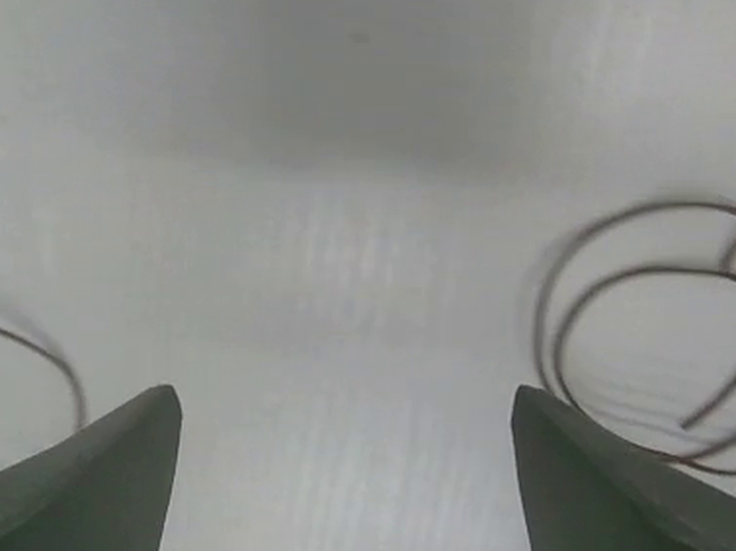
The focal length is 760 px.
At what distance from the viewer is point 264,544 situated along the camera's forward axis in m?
0.257

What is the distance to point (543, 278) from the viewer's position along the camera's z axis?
0.210 meters

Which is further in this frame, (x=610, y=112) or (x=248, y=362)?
(x=248, y=362)

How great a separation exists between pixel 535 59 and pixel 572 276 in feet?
0.192

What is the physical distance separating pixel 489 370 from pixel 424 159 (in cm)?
6.5

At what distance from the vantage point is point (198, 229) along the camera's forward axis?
21.2 cm

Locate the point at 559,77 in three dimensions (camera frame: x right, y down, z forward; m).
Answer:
(0.046, -0.048, 0.190)

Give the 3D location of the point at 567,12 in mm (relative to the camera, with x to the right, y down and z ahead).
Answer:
(47, -61, 184)

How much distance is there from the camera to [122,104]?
20.0cm

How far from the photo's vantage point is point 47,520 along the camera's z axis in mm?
84

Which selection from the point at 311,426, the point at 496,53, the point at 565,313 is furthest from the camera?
the point at 311,426

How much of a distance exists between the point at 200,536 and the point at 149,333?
0.080 metres

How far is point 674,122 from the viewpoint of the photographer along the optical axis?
19.2 cm

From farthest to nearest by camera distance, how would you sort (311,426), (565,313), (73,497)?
(311,426) > (565,313) > (73,497)

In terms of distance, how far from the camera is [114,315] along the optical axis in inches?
8.87

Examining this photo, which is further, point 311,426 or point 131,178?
point 311,426

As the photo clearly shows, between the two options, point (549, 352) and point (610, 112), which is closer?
point (610, 112)

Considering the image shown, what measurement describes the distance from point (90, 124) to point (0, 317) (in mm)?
70

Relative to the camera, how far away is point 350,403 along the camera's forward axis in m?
0.231

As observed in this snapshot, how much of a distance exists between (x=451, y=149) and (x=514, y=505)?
117 mm

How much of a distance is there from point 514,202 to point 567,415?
0.088 meters

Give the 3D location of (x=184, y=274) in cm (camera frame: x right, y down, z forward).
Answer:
(-5.3, 0.0, 21.8)

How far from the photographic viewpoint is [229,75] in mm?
195
